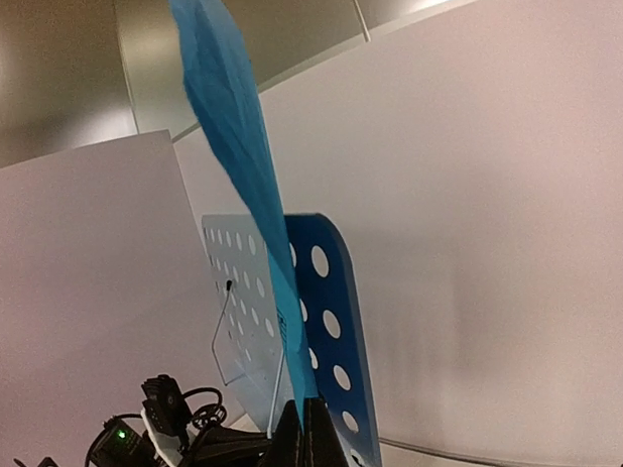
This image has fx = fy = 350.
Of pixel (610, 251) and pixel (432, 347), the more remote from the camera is pixel (432, 347).
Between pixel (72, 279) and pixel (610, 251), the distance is 1102 mm.
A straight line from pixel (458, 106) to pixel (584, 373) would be 519 mm long.
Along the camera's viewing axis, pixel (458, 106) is 484 mm out.
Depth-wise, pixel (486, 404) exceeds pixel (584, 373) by 148 mm.
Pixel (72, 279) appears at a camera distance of 719 mm.
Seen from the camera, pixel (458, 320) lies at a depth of 594 mm.
